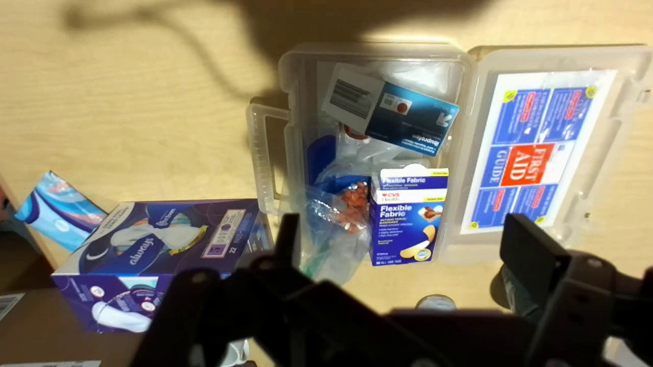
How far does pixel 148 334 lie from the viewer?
0.086 meters

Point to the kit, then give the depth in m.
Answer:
(377,51), 0.342 m

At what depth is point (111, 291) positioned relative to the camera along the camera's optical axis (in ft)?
1.305

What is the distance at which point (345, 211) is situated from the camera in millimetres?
416

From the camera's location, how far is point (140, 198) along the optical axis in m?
0.502

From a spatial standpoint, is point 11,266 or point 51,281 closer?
point 51,281

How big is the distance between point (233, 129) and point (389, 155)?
0.183 m

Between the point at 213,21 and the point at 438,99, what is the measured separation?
0.233m

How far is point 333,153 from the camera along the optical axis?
1.369ft

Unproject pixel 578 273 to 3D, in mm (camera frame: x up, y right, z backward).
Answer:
(-26, 72, -108)

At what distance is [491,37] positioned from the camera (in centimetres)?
36.1

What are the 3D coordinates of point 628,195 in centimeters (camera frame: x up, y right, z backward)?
(-1.3, 35.5, -44.4)

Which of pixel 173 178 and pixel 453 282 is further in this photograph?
pixel 453 282

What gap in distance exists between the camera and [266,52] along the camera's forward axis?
15.17 inches

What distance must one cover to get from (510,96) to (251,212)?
0.316m

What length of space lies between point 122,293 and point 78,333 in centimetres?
20.5

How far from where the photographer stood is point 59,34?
0.393 meters

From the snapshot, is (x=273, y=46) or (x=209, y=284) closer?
(x=209, y=284)
